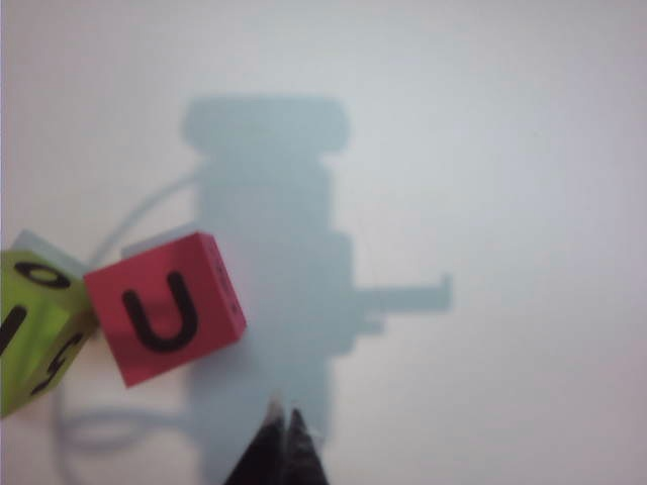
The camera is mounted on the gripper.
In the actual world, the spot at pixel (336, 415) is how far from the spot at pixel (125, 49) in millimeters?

230

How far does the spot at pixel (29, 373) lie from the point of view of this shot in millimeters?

192

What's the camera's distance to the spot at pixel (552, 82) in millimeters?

277

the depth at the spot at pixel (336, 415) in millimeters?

254

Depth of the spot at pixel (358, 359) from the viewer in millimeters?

257

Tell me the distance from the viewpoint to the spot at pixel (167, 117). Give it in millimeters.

250

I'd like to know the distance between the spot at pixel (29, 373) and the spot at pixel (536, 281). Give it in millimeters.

261

